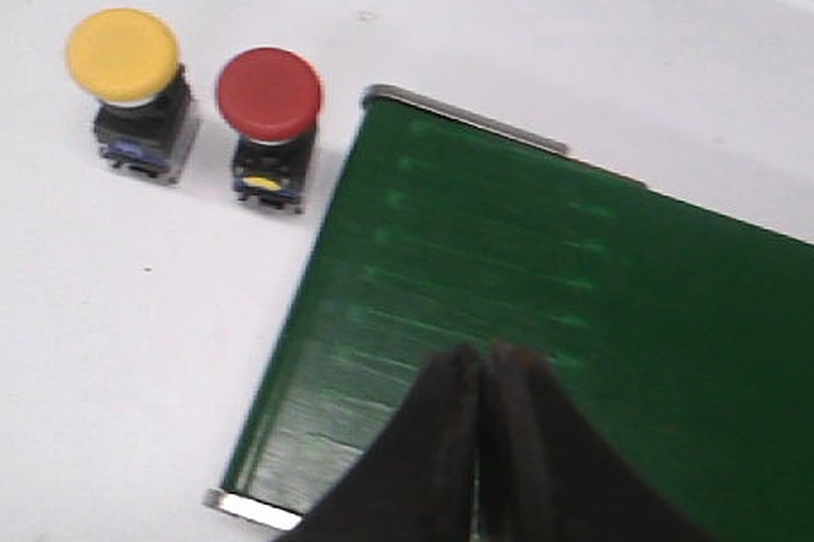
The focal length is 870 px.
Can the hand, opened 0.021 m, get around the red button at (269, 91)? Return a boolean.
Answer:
false
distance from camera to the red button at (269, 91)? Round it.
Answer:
Close to 0.32 m.
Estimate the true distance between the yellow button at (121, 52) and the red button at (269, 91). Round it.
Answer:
That's roughly 0.05 m.
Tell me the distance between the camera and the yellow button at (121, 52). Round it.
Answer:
Maybe 0.31 m.
